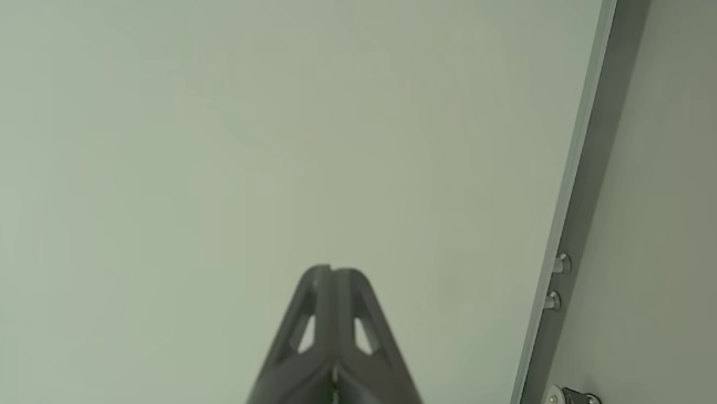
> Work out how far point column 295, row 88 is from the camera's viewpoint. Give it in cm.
approximately 74.2 cm
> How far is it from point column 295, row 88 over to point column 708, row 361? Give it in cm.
approximately 62.8 cm
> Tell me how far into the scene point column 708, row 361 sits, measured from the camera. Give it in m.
approximately 0.691 m
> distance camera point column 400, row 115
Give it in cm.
approximately 78.3 cm
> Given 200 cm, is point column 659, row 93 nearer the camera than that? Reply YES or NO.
YES
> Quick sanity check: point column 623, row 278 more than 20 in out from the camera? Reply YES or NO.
YES
